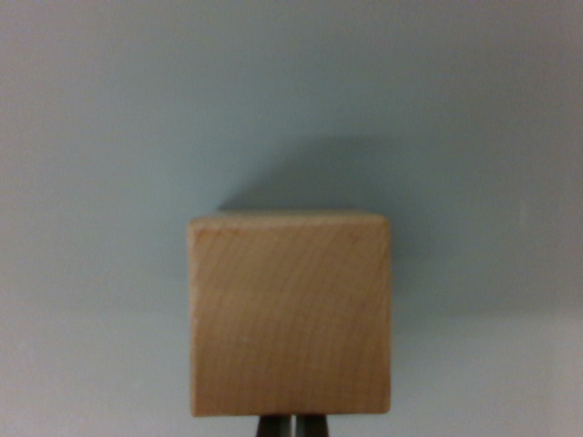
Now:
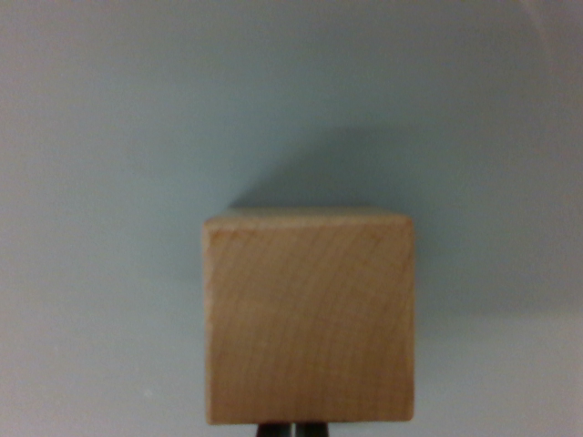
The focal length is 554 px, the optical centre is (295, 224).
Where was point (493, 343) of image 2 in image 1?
[461, 27]
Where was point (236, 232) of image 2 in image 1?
moved
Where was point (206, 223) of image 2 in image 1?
moved
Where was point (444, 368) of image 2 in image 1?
[412, 53]
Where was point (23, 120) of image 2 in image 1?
out of view
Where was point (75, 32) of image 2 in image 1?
out of view
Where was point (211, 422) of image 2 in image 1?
moved
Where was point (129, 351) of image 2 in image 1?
[88, 27]
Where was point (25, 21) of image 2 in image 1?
out of view
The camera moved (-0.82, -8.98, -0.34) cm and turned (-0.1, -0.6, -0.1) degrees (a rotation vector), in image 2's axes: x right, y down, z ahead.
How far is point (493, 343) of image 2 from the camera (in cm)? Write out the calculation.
Same point in image 1: (461, 27)
Lens distortion: small
With the camera's turn undone = (461, 27) rotated by (0.1, 0.6, 0.1) degrees = (468, 26)
Parallax in y = 26 - 343 = -317 px
Pixels from centre = 26 - 224 = -198 px
Depth = (focal length * move down - pixels from centre * move ahead) / parallax = (554 * (-8.98) - (-198) * (-0.34)) / (-317) = (-4974.92 - 67.32) / (-317) = -5042.24 / (-317) = 15.9 cm
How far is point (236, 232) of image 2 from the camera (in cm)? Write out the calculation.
Same point in image 1: it moved, so can't triangulate
Depth: about 11.1 cm
